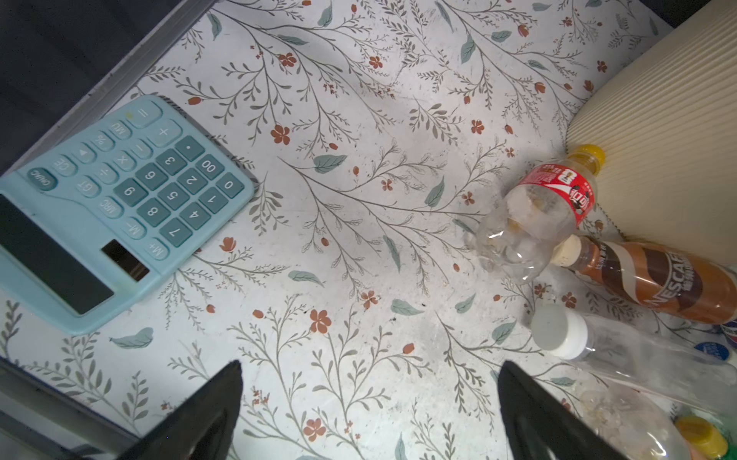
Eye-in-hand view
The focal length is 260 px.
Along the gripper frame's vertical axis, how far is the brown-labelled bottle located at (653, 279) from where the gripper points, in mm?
down: 53 millimeters
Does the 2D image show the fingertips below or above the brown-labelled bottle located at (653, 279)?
below
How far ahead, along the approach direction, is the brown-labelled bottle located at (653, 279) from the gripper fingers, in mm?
~124 millimeters
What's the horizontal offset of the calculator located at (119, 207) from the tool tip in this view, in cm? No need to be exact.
left: 18 centimeters
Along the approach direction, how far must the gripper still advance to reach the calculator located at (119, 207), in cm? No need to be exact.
~11 centimeters
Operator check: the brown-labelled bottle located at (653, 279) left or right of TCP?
right
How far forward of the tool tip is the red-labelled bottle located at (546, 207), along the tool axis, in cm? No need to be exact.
~14 centimeters
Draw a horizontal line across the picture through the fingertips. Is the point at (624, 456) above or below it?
below
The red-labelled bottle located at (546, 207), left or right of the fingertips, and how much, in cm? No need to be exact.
right: 15 centimeters
